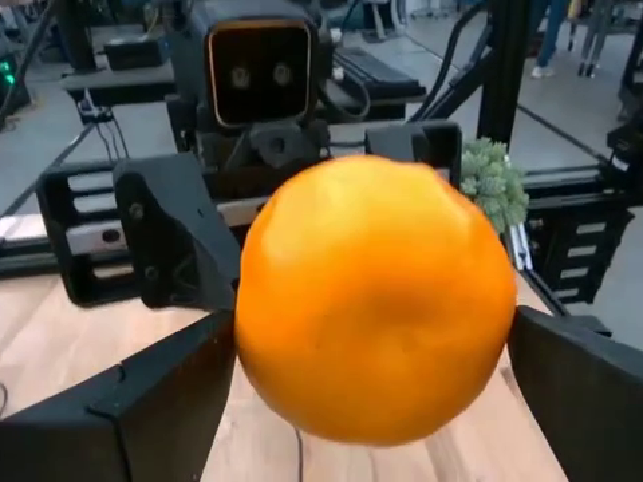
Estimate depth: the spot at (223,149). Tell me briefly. Roughly 0.189 metres from the viewpoint.
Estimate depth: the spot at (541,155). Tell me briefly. Roughly 2.520 metres from the viewpoint.
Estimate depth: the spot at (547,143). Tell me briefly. Roughly 2.660 metres from the viewpoint.
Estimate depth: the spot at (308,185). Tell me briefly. Roughly 0.098 metres from the viewpoint.
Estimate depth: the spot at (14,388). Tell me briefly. Roughly 0.420 metres from the viewpoint.
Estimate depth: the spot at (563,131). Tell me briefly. Roughly 2.704 metres from the viewpoint.
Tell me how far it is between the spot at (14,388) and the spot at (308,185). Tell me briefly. Approximately 0.464 metres.
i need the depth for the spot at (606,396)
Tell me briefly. Somewhere near 0.071 metres.
